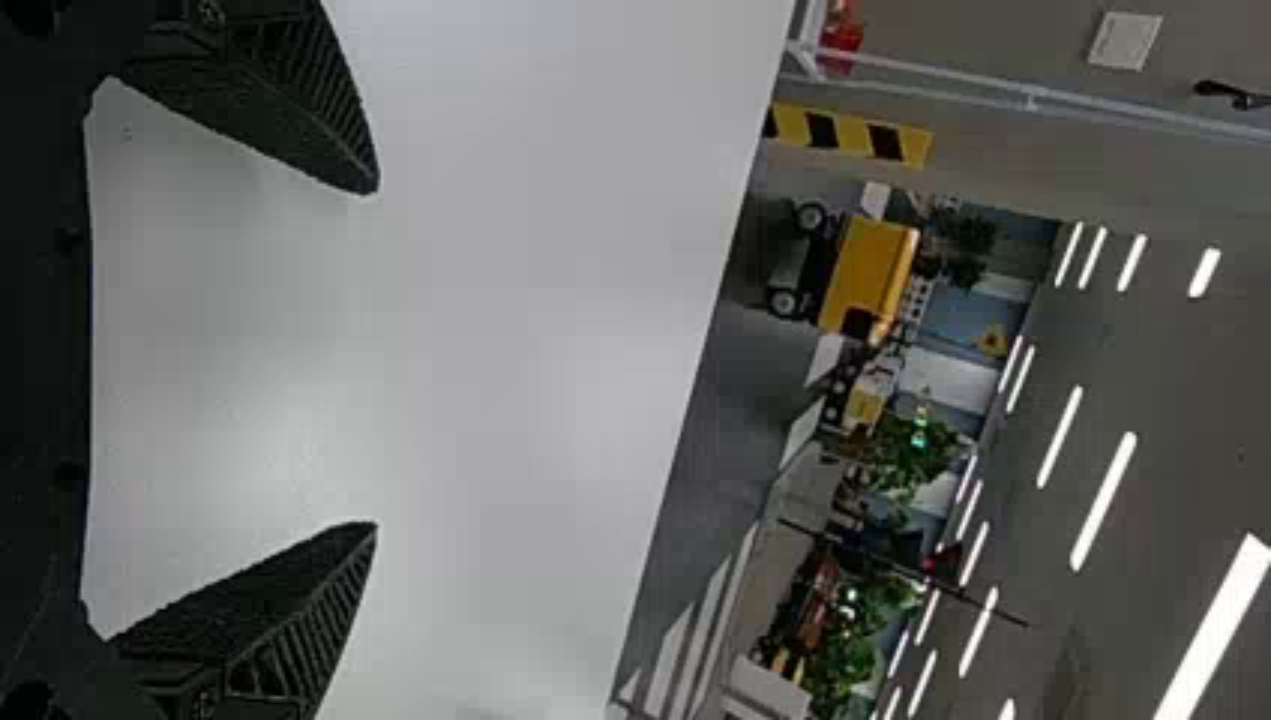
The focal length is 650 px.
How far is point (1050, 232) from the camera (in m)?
10.029
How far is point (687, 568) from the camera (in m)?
4.354
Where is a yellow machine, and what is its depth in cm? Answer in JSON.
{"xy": [879, 244], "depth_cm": 378.6}
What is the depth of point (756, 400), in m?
4.665
